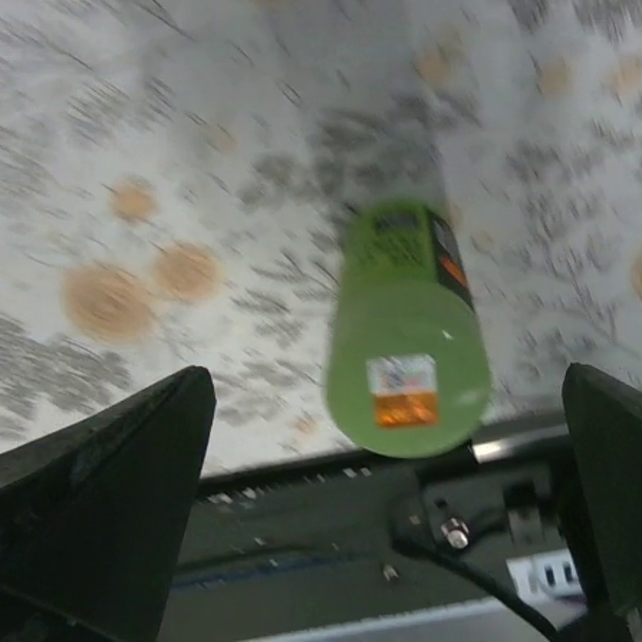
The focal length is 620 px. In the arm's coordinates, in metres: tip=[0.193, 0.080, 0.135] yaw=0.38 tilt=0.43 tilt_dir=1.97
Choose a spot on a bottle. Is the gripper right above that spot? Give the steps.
Bottle: pixel (408, 369)
Spot straight below the gripper: (389, 326)
Offset right in the image ≈ 0.005 m
Offset up in the image ≈ -0.012 m
Image right, in the arm's axes = (cos(yaw), sin(yaw)) = (cos(0.38), sin(0.38)) = (0.929, 0.371)
Image up, in the arm's axes = (-sin(yaw), cos(yaw)) = (-0.371, 0.929)
Move = offset right · image right + offset up · image up = 0.005 · (0.929, 0.371) + (-0.012) · (-0.371, 0.929) = (0.009, -0.009) m
New position = tip + move = (0.193, 0.080) + (0.009, -0.009) = (0.202, 0.071) m
Length of the move = √(0.009² + (-0.009)²) = 0.013 m
Lined up (within 0.02 m)? 0.013 < 0.02, so yes
